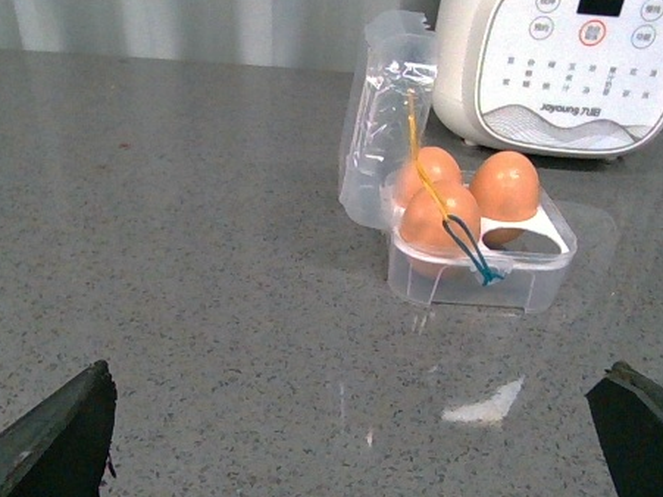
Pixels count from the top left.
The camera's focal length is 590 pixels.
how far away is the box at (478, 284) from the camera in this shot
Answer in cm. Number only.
31.8

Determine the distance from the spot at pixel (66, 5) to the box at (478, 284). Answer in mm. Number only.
662

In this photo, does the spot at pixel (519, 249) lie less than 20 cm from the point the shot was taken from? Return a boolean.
False

